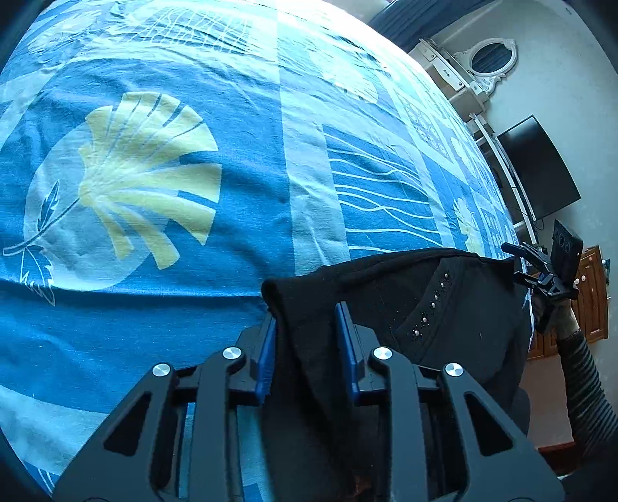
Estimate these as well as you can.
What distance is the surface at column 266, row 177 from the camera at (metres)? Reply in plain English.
0.139 metres, roughly.
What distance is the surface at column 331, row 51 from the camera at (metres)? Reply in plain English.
0.303 metres, roughly.
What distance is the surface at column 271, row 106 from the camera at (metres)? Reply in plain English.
0.167 metres, roughly.
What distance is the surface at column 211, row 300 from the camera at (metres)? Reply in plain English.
0.101 metres, roughly.
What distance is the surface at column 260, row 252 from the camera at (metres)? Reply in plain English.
0.122 metres, roughly.
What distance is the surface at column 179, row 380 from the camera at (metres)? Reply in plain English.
0.063 metres, roughly.
